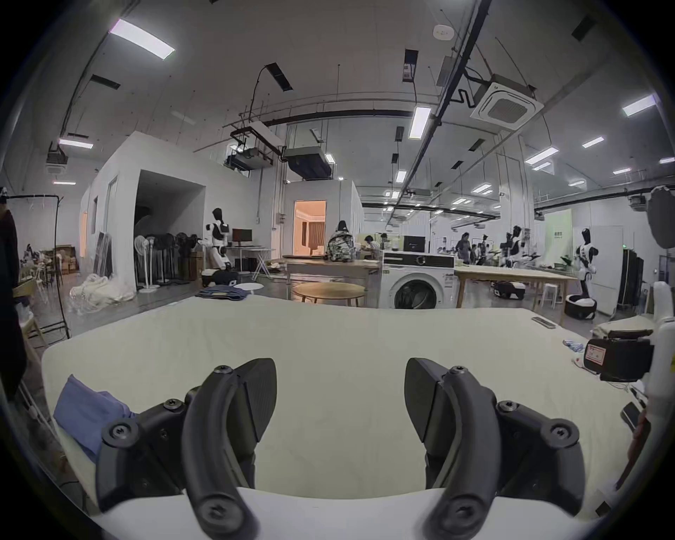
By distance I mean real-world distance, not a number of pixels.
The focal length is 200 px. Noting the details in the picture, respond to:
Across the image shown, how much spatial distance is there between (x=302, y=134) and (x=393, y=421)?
27.022ft

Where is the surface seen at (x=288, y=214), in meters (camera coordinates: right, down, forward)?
(-1.719, -1.960, 6.666)

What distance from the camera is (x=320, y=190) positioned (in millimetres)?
6421

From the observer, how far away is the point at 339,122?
18.550 feet

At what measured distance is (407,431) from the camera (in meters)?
0.274

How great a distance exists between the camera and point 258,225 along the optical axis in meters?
6.052

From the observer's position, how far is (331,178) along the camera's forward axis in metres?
6.508

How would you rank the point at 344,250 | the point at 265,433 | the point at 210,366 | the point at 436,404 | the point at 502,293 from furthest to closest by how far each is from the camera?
1. the point at 502,293
2. the point at 344,250
3. the point at 210,366
4. the point at 265,433
5. the point at 436,404

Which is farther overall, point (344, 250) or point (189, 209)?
point (189, 209)

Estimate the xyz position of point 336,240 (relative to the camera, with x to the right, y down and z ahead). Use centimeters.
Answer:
(-0.8, -26.7, 179.9)

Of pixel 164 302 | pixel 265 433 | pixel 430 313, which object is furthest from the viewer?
pixel 164 302

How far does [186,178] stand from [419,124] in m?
5.192

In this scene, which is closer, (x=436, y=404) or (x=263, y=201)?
(x=436, y=404)

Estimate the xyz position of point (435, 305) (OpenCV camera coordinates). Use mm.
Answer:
(794, 286, 1485)

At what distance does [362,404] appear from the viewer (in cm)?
35.4

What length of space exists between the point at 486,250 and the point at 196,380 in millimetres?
7339

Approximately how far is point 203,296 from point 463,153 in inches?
379.93

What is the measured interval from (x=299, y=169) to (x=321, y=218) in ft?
6.395

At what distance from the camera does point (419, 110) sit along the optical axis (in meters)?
2.636

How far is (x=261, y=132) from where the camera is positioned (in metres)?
3.535

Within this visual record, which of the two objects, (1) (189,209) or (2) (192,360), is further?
(1) (189,209)

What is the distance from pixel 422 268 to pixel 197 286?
4.135 m

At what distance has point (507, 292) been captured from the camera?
122.98 inches
